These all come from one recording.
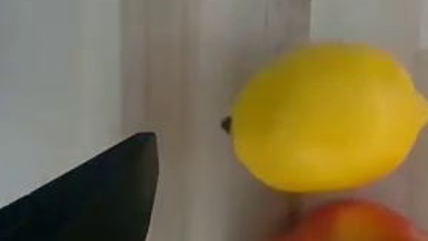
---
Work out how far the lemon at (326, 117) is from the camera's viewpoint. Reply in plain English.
The lemon at (326, 117) sits 15 cm from the camera.
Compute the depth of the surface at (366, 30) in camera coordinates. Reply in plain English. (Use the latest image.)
The distance from the camera to the surface at (366, 30) is 19 cm.
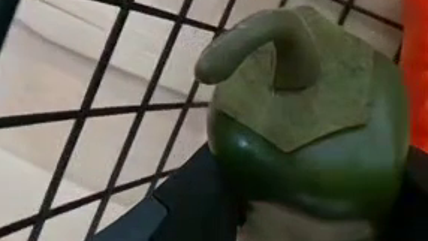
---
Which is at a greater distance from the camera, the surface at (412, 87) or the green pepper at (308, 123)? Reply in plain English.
Comparing the green pepper at (308, 123) and the surface at (412, 87), the more distant object is the surface at (412, 87).
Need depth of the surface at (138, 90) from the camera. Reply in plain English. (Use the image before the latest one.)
The estimated depth of the surface at (138, 90) from the camera is 19 cm.
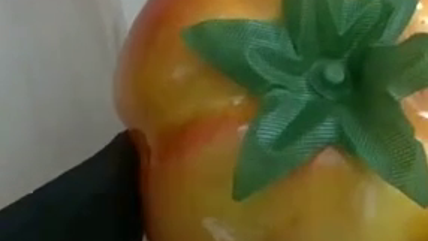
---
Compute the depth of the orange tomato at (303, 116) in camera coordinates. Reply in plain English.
In this image, the depth of the orange tomato at (303, 116) is roughly 8 cm.
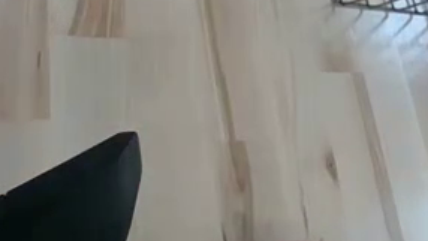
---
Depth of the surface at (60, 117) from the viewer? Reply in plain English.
The scene depth at the surface at (60, 117) is 26 cm.
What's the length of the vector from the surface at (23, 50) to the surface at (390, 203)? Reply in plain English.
The distance from the surface at (23, 50) to the surface at (390, 203) is 25 cm.
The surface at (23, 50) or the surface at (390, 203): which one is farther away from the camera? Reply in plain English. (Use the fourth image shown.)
From the camera's viewpoint, the farther of the surface at (23, 50) and the surface at (390, 203) is the surface at (390, 203).
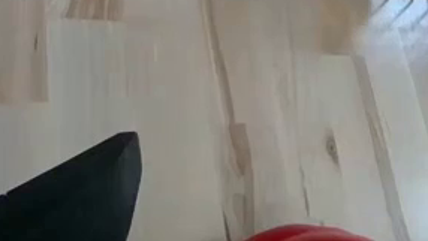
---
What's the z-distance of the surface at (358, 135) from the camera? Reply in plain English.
The surface at (358, 135) sits 33 cm from the camera.
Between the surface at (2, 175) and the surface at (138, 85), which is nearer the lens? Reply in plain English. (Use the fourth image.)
Between the surface at (138, 85) and the surface at (2, 175), the one that comes first in depth is the surface at (2, 175).
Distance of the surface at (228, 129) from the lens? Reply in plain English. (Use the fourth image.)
The distance between the lens and the surface at (228, 129) is 30 cm.
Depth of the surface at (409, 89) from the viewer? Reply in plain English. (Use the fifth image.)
The camera sees the surface at (409, 89) at a depth of 36 cm.
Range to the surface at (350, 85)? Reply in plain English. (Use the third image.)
The surface at (350, 85) lies at roughly 8 cm from the camera.
